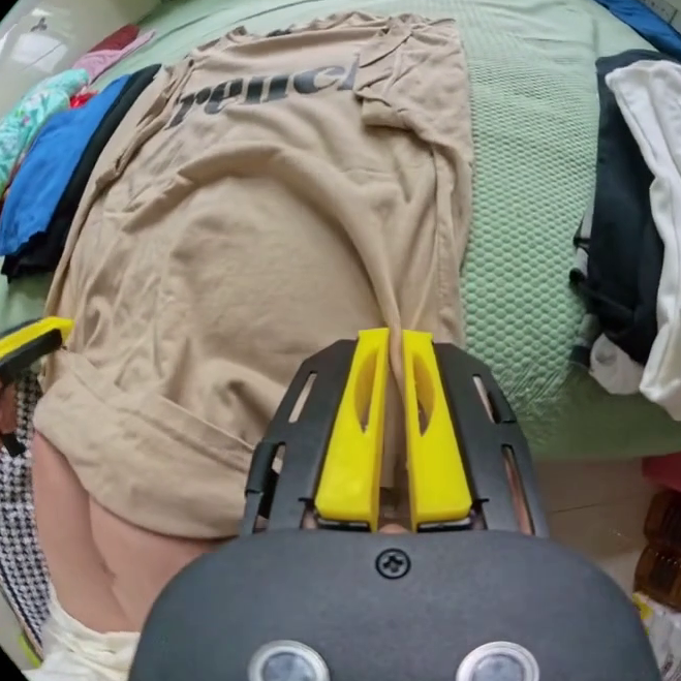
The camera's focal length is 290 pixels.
Tell which is farther away: the point at (387, 279) or the point at (273, 306).
point at (273, 306)
Straight-line distance, the point at (387, 279) to the point at (440, 296), in centimetres? Number only.
3.3
How far off is the point at (440, 296) from whoever took this picture, in centimetres? Number only.
15.7
the point at (474, 323) vs the point at (662, 357), which is further away
point at (474, 323)
I need to know which is nearer the camera, the point at (374, 86) or the point at (516, 362).
point at (516, 362)
Calculate the distance from the point at (516, 362) to the point at (273, 306). In centimetres, please. Number only.
15.8
Can you estimate how far the point at (662, 357) is from the point at (474, 323), in centimetres? Number only.
10.6
